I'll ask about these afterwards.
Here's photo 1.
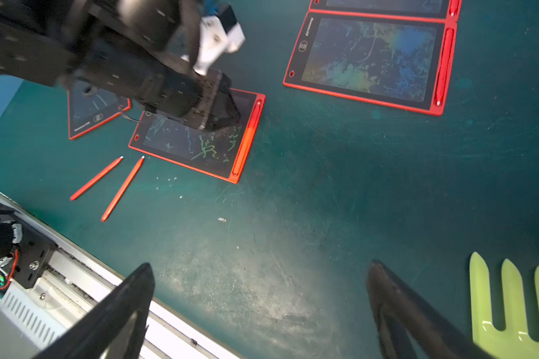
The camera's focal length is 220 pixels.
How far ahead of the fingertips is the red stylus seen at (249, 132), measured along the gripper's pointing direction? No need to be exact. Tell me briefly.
27 centimeters from the fingertips.
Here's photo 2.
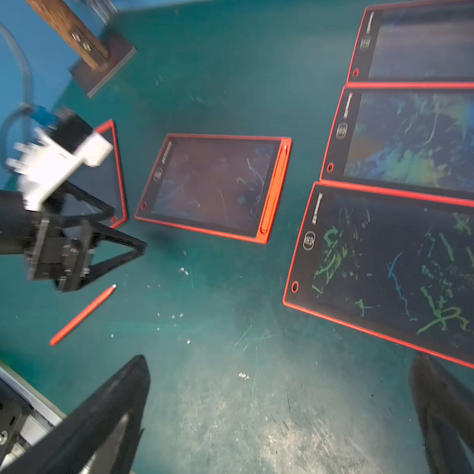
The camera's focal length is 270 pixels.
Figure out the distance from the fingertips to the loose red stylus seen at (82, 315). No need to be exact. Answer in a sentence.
The fingertips are 40 centimeters from the loose red stylus seen at (82, 315).
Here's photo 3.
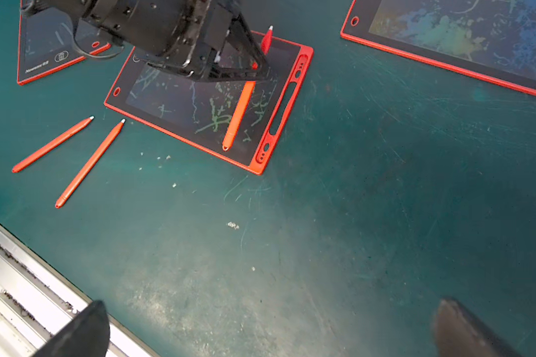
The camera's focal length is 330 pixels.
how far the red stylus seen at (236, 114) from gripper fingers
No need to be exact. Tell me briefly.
About 29 centimeters.
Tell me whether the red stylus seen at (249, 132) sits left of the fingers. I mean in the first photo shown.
Yes
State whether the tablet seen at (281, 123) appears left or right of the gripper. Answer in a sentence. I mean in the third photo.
I'd say right.
